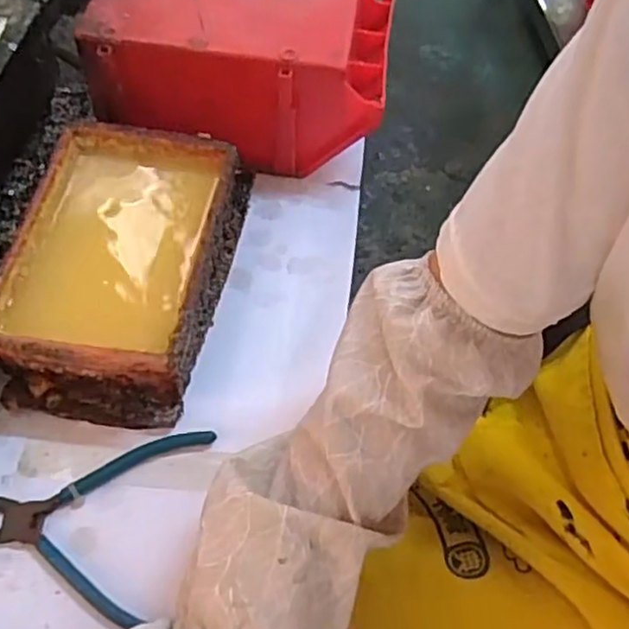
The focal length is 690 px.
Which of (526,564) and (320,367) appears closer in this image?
(526,564)

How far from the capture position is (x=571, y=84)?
26.9 centimetres

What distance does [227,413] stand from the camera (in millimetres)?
478

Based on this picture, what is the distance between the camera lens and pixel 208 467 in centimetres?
45.9

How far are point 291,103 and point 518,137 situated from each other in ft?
0.887

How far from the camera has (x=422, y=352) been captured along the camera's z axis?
34.3 centimetres

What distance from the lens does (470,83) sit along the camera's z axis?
176.3cm

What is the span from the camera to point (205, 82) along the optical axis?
0.540 metres

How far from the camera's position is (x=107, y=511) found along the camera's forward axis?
1.461 ft

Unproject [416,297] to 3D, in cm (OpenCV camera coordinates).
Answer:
(5.3, -0.9, 35.7)

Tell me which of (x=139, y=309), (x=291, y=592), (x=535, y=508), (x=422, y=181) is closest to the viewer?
(x=291, y=592)

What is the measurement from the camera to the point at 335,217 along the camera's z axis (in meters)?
0.577

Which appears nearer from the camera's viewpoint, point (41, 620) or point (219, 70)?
point (41, 620)

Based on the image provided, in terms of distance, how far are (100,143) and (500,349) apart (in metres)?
0.347

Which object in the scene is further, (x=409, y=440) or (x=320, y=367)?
(x=320, y=367)

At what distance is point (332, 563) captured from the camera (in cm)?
35.3

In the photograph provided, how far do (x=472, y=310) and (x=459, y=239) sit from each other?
0.119 ft

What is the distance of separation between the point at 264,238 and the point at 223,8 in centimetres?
18.3

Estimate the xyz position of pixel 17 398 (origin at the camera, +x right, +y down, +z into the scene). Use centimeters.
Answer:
(-19.8, 5.6, 46.9)

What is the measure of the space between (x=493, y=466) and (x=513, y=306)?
0.209 metres

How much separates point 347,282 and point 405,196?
1135 millimetres

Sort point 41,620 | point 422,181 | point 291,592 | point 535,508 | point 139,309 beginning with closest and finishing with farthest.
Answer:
point 291,592 < point 41,620 < point 535,508 < point 139,309 < point 422,181

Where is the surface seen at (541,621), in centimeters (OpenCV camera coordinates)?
(13.9, 18.8, 42.2)
